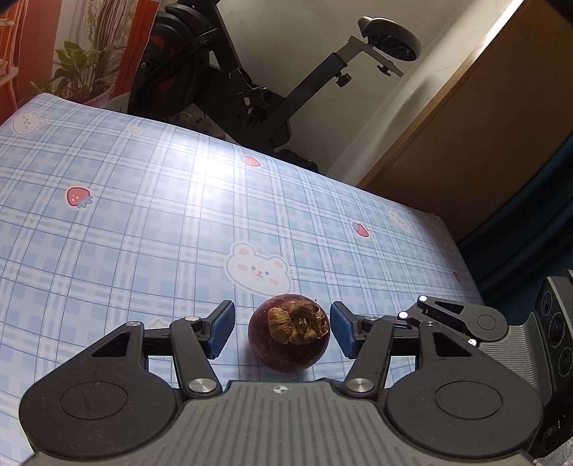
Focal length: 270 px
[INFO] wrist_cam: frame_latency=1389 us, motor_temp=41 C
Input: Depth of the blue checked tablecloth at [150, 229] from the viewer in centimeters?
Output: roughly 21.2 cm
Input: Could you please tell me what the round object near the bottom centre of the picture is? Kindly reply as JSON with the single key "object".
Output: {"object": "dark mangosteen-like fruit"}
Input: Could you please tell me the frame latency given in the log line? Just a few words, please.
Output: 1389 us
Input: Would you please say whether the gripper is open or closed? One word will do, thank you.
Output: Open
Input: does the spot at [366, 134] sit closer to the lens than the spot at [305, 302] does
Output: no
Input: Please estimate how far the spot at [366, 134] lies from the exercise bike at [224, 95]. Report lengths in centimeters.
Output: roughly 56.9 cm
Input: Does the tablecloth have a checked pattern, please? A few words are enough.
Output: Yes, it's checked.
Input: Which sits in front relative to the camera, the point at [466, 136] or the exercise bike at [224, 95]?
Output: the point at [466, 136]
